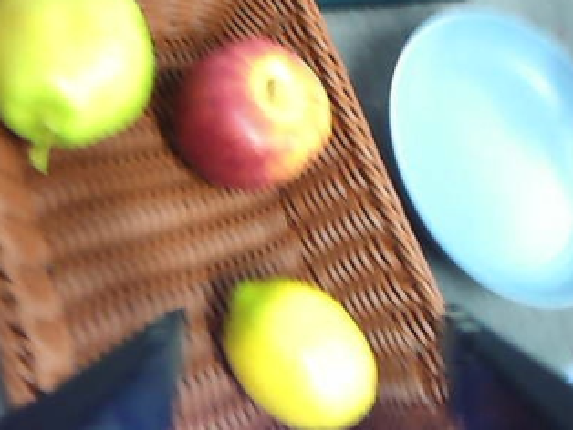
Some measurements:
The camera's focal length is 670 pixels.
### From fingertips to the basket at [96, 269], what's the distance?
about 21 centimetres

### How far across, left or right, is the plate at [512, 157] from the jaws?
right: 15 centimetres

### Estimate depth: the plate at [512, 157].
about 50 centimetres

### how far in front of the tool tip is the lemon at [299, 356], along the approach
about 13 centimetres

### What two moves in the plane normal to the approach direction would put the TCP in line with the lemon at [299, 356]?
left: 1 centimetre; down: 9 centimetres

